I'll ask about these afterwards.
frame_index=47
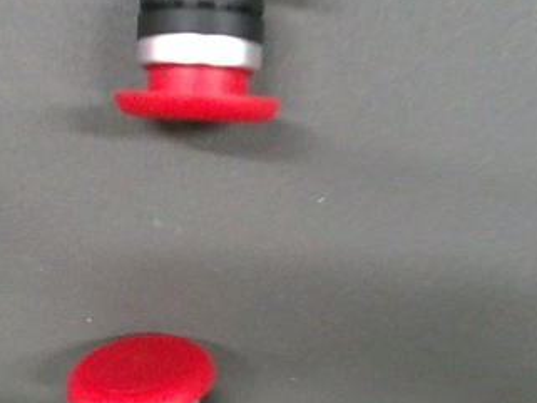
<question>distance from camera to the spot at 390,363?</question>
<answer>Roughly 7.6 inches.</answer>
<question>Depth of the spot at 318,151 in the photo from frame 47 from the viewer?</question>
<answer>Close to 7.1 inches.</answer>
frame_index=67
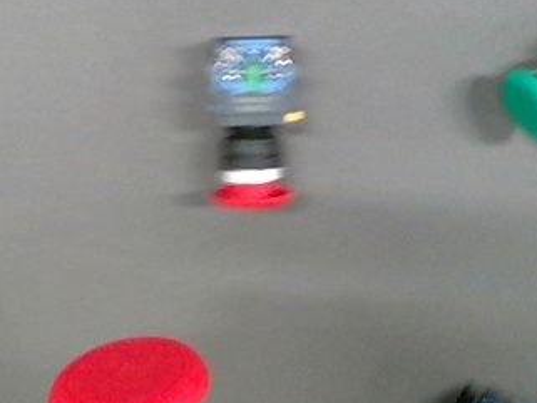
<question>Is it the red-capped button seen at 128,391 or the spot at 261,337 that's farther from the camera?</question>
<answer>It would be the spot at 261,337.</answer>
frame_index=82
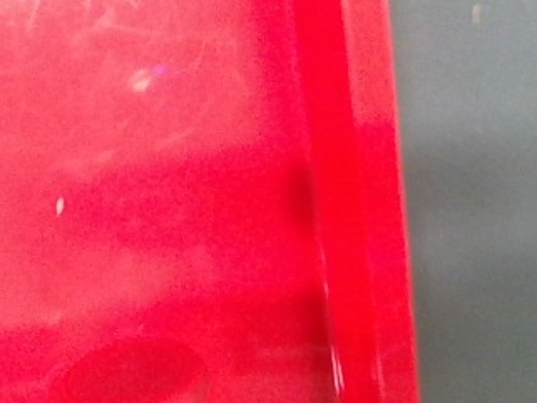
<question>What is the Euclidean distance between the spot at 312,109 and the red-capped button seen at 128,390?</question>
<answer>5.1 inches</answer>
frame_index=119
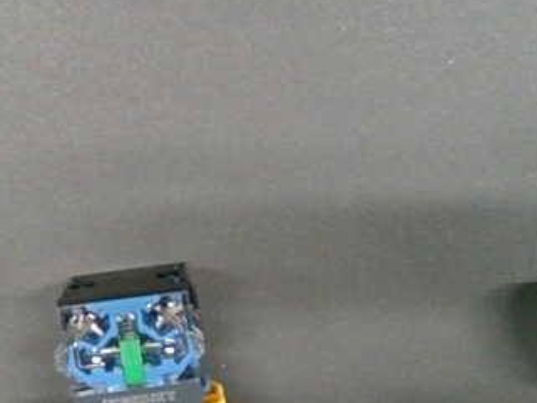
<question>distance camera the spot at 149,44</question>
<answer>Looks like 6.8 inches.</answer>
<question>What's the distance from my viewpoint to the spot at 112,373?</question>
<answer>The camera is 6.2 inches from the spot at 112,373.</answer>
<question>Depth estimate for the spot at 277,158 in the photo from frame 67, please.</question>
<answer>The camera is 12.1 inches from the spot at 277,158 in the photo from frame 67.</answer>
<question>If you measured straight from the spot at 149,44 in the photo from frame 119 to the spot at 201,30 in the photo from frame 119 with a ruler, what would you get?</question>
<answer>That's roughly 0.6 inches.</answer>
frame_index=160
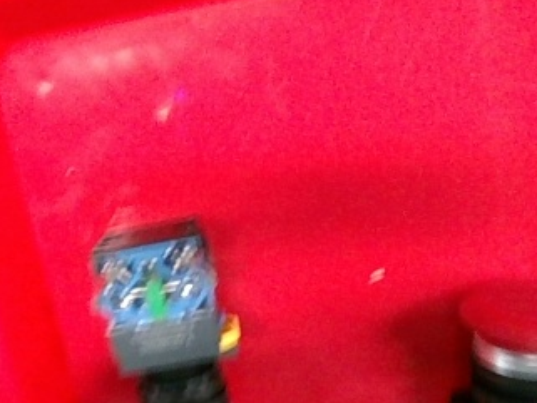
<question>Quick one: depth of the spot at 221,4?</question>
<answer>7.9 inches.</answer>
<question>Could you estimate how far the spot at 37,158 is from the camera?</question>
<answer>Estimated at 8.0 inches.</answer>
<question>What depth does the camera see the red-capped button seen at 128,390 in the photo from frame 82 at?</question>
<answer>About 5.4 inches from the camera.</answer>
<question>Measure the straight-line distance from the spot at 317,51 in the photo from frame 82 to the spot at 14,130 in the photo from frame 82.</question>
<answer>Just about 4.3 inches.</answer>
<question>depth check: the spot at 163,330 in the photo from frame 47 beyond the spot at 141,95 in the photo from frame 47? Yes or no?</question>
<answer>yes</answer>
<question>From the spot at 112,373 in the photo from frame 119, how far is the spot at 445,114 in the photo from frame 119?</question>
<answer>Just about 4.5 inches.</answer>
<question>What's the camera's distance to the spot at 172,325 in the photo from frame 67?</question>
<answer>13.7 inches or so.</answer>
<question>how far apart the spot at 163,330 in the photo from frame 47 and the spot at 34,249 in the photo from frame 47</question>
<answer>Looks like 1.7 inches.</answer>
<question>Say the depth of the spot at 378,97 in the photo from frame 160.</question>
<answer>8.4 inches from the camera.</answer>
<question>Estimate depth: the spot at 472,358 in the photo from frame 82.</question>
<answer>10.7 inches from the camera.</answer>
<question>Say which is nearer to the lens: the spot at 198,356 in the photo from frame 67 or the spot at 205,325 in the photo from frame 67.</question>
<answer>The spot at 198,356 in the photo from frame 67 is in front.</answer>
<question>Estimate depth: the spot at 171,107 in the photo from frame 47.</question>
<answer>It's about 5.6 inches away.</answer>
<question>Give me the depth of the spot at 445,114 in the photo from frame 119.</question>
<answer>Approximately 7.5 inches.</answer>
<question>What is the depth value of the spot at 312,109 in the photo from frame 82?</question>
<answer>That's 9.2 inches.</answer>
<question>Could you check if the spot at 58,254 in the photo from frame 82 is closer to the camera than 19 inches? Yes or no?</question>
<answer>yes</answer>
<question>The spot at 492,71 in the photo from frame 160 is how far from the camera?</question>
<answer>Looks like 8.5 inches.</answer>
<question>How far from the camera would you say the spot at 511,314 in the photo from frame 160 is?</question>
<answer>8.9 inches or so.</answer>
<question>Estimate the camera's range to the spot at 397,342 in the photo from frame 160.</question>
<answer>9.1 inches.</answer>
